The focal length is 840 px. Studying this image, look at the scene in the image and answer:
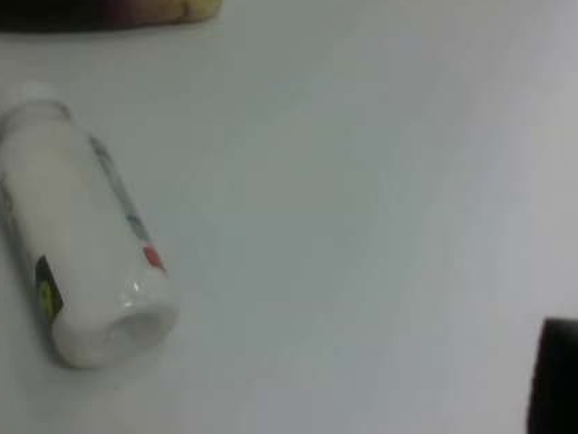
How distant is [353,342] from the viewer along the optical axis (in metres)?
0.402

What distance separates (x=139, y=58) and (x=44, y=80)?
0.056 meters

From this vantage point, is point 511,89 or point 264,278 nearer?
point 264,278

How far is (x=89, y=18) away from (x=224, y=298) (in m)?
0.192

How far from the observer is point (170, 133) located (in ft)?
1.525

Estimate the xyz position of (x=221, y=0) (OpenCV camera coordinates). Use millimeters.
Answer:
(-41, -131, 510)

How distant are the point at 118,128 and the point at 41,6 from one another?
0.279 feet

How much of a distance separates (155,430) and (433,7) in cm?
31.2

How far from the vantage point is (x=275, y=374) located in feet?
1.282

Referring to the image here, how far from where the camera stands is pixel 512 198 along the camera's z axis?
0.454 m

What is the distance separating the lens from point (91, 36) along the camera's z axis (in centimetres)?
50.1

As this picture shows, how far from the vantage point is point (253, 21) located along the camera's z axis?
516 mm

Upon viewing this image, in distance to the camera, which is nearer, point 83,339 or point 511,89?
point 83,339

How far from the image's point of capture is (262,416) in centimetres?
38.0

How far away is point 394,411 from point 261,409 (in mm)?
60

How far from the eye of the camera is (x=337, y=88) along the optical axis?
1.605ft

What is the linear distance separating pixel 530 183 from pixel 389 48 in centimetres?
11.9

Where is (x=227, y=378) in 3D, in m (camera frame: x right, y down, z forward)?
(-0.029, 0.074, 0.388)

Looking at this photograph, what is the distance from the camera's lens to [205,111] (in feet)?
1.558

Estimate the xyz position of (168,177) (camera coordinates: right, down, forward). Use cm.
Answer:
(-6.5, -2.1, 44.8)

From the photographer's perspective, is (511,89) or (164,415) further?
(511,89)
